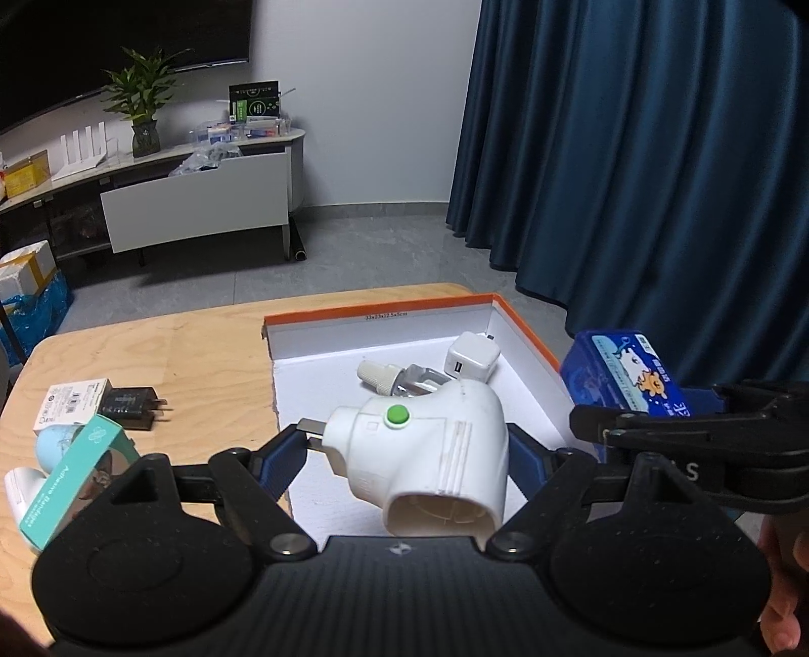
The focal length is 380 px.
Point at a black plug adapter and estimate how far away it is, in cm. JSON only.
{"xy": [132, 402], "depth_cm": 24.8}
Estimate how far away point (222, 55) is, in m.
0.925
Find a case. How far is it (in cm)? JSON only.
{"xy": [627, 374], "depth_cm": 17.2}
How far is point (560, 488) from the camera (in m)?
0.079
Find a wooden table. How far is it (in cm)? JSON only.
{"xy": [203, 354], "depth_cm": 32.9}
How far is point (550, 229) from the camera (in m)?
1.085
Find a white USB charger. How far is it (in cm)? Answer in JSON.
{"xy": [473, 362], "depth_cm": 31.4}
